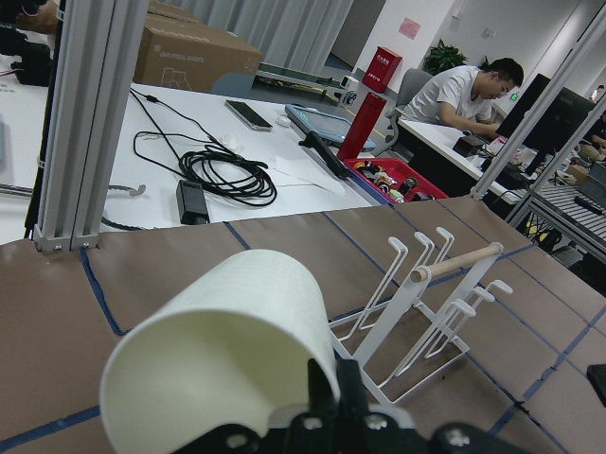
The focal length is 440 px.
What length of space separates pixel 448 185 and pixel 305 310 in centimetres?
203.2

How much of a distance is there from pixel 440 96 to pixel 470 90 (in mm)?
192

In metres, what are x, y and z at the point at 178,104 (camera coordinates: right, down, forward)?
(-0.351, -0.345, 1.216)

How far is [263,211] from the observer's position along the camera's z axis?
3.116 feet

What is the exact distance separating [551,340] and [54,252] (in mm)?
872

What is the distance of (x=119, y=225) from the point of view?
0.717m

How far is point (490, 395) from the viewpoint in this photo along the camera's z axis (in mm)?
650

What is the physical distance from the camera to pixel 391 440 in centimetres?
10.7

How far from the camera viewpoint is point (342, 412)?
0.129 m

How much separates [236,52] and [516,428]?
115.54 inches

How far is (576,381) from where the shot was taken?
0.778 m

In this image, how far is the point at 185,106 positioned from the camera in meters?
1.228

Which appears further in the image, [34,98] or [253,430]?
[34,98]

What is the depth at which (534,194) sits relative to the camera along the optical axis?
179.0cm

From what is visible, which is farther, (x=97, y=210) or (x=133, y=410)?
(x=97, y=210)

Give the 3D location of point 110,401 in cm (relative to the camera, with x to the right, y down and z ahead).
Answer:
(-6.3, 5.6, 14.3)

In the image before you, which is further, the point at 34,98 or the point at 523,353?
the point at 34,98
